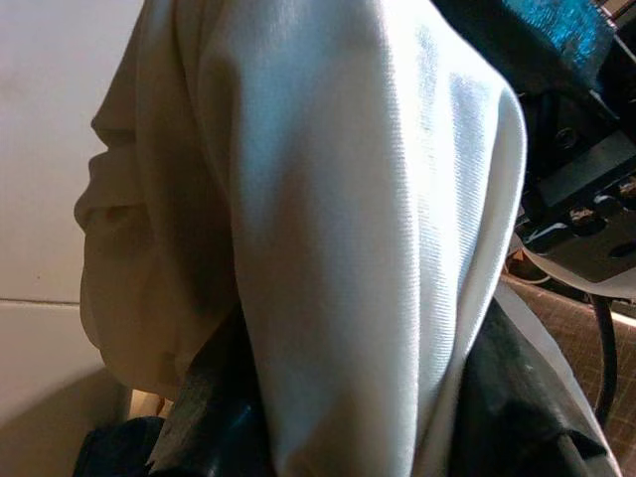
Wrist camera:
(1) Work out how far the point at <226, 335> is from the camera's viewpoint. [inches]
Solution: 2.7 in
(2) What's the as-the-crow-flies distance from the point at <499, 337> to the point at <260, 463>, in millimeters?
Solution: 42 mm
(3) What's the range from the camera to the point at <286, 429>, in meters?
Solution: 0.060 m
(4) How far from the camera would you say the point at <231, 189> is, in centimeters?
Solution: 5.8 cm
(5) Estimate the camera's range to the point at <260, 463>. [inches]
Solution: 2.4 in
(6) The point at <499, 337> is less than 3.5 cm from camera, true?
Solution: nope
